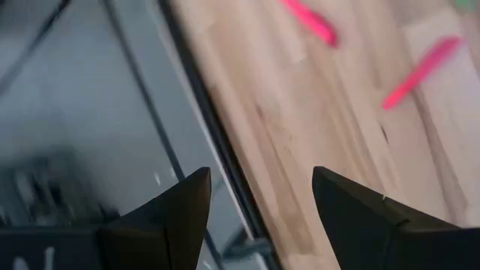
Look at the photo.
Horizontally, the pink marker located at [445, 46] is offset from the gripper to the right.
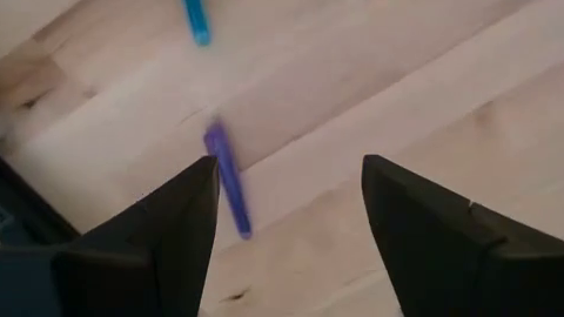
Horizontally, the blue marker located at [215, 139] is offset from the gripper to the left.
